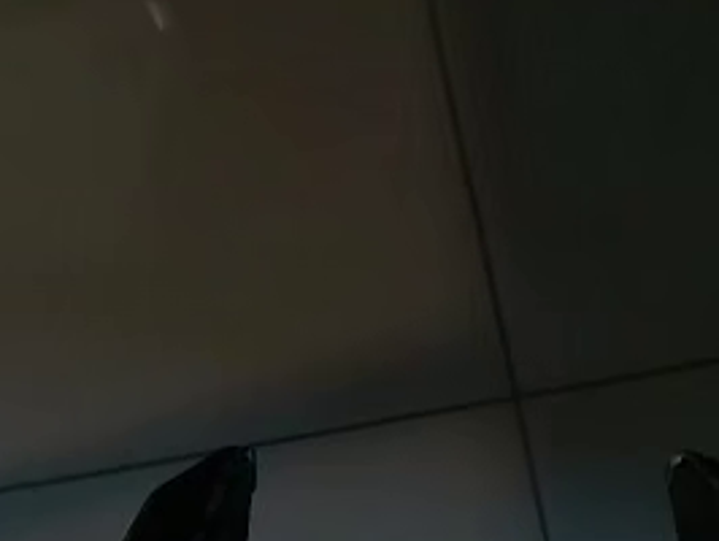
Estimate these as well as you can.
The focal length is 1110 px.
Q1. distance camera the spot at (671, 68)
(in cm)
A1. 88.4

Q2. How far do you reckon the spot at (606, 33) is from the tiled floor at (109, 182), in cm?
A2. 41.2

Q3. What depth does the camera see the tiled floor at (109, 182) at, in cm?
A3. 87.7

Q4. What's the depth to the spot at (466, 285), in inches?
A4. 32.2

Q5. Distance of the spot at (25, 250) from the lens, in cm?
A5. 85.8

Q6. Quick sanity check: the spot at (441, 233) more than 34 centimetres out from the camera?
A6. yep

